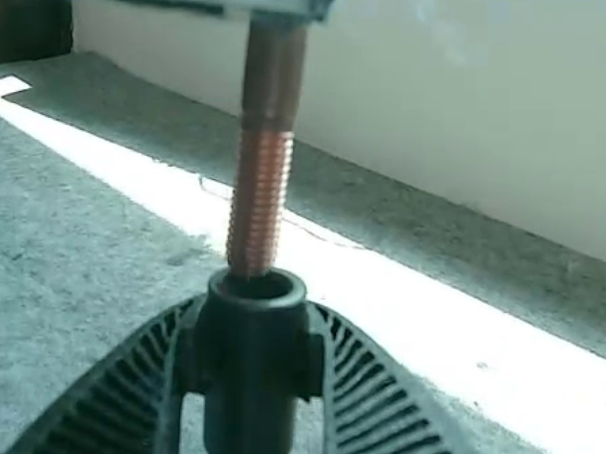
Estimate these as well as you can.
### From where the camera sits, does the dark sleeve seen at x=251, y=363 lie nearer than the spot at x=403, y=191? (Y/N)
Y

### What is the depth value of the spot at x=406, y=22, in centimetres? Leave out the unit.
48.4

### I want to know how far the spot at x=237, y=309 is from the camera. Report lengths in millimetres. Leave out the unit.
108

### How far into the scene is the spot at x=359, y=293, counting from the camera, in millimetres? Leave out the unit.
376

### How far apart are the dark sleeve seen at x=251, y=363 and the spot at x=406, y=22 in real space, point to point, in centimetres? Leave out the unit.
42.8

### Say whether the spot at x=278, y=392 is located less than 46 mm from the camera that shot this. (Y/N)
N

